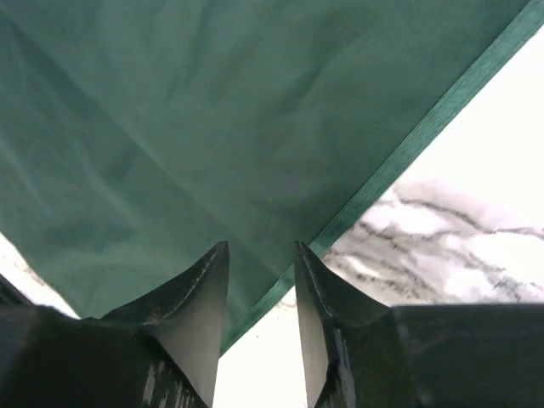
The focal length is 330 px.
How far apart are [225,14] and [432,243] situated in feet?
0.443

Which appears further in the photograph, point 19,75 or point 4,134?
point 4,134

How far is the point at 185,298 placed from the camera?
85mm

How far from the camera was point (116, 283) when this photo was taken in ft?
0.918

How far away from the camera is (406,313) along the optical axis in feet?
0.109

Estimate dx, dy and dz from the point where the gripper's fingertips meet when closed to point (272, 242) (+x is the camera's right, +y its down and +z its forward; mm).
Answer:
(5, 1, 35)

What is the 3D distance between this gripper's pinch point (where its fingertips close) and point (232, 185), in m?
0.048

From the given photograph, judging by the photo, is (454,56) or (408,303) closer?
(454,56)

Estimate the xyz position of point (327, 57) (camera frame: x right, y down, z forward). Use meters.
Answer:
(0.021, -0.060, 0.134)

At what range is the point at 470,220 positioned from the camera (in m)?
0.132

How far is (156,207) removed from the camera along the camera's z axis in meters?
0.219

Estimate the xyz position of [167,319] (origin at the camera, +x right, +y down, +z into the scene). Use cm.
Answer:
(-2.2, 2.3, 6.9)

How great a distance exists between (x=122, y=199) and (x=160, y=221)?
0.115 ft

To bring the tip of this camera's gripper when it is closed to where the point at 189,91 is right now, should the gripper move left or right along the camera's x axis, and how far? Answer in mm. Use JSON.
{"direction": "left", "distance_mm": 37}

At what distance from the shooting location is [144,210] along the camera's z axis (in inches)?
8.89

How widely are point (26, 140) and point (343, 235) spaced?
261 mm

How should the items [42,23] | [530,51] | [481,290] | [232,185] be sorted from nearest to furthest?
[530,51]
[481,290]
[232,185]
[42,23]

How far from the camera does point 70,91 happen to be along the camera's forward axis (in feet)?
0.709

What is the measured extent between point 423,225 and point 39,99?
0.263 metres

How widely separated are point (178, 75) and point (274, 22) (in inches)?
2.38

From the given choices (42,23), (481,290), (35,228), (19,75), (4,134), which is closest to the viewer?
(481,290)

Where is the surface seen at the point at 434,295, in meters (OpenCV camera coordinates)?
(0.073, 0.041, 0.151)

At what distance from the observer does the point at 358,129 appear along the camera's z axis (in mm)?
139

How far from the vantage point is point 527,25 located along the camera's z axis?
103mm

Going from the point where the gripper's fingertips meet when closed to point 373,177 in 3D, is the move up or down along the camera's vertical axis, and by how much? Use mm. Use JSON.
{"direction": "up", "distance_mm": 32}

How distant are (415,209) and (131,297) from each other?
0.782 feet

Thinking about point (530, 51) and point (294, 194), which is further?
point (294, 194)
